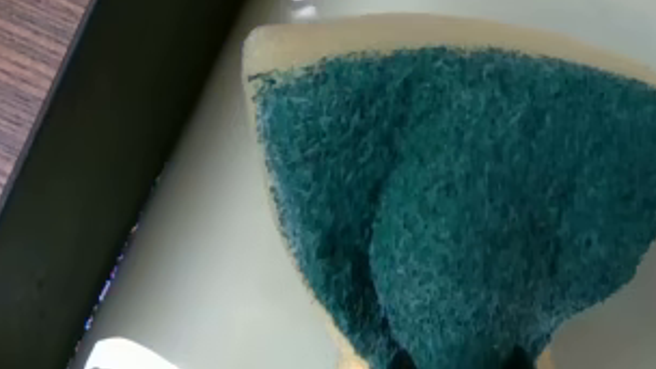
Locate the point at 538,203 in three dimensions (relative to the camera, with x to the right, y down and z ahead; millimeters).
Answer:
(27, 3, 89)

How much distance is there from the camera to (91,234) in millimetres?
143

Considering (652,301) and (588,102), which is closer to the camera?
(588,102)

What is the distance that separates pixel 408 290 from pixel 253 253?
0.069m

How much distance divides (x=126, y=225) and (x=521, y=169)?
0.093 metres

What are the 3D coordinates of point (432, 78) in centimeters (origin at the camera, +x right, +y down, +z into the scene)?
(1.3, -1.3, 8.7)

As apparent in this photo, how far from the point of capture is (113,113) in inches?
5.02

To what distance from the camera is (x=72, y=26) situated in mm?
157

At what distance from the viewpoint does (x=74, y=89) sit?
0.115m

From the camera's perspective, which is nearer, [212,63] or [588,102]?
[588,102]

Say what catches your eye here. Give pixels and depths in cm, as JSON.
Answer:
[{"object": "green sponge", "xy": [465, 203], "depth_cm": 8.7}]

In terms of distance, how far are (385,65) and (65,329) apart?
100mm

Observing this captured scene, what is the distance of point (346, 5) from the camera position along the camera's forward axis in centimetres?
14.1

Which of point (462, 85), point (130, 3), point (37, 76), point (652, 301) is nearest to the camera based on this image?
point (462, 85)

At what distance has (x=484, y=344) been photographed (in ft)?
0.288

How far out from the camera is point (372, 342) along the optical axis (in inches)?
3.71

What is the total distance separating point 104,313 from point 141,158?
39 mm

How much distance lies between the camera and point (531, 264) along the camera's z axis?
0.295 feet
